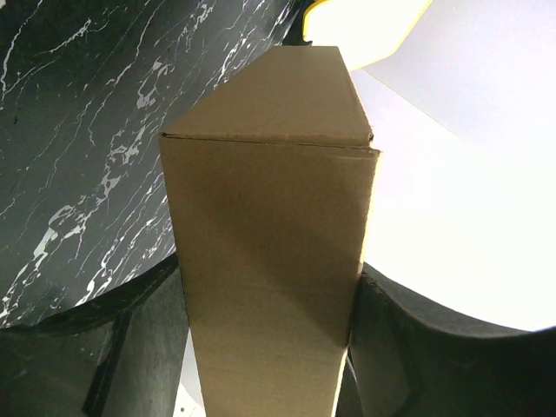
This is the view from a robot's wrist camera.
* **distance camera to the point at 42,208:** 23.5 cm
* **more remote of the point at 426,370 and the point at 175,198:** The point at 175,198
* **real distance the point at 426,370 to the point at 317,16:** 45.4 cm
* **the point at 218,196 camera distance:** 10.0 cm
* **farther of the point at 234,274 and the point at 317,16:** The point at 317,16
